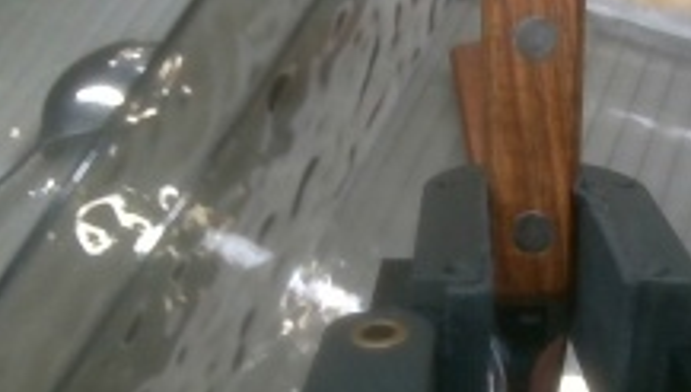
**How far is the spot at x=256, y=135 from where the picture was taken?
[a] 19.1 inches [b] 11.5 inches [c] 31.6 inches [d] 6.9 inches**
d

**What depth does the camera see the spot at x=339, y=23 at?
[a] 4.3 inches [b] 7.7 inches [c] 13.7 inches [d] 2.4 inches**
b

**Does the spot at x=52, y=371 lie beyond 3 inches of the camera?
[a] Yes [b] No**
a

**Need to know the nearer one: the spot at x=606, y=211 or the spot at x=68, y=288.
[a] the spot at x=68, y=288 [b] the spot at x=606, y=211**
b

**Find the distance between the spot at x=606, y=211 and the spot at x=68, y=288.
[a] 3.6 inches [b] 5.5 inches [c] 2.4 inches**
b

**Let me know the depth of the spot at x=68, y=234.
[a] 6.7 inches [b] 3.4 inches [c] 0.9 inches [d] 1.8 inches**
a

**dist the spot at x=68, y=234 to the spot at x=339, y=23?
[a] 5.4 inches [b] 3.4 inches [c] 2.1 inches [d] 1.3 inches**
b

